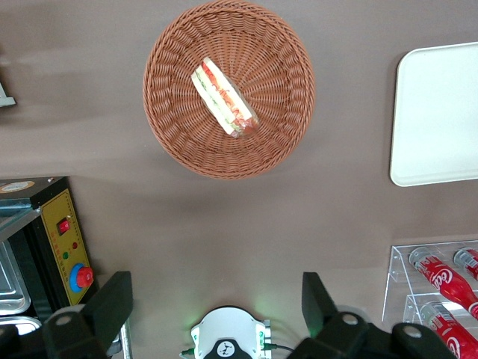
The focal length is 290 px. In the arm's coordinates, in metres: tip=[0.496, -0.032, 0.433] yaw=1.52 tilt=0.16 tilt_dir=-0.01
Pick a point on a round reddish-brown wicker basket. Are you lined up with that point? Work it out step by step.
Round reddish-brown wicker basket: pixel (179, 143)
Where the gripper would land: (231, 141)
Gap right in the picture ≈ -0.097 m
Gap up in the picture ≈ 0.001 m
Picture right, in the arm's axes = (cos(yaw), sin(yaw)) = (cos(1.52), sin(1.52)) = (0.051, 0.999)
Picture up, in the arm's axes = (-sin(yaw), cos(yaw)) = (-0.999, 0.051)
Move = gap right · picture right + gap up · picture up = -0.097 · (0.051, 0.999) + 0.001 · (-0.999, 0.051) = (-0.006, -0.097) m
Goal = tip + move = (0.496, -0.032) + (-0.006, -0.097) = (0.490, -0.129) m
Length of the move = √((-0.006)² + (-0.097)²) = 0.097 m
Lined up (within 0.02 m)? 0.097 ≥ 0.02, so no
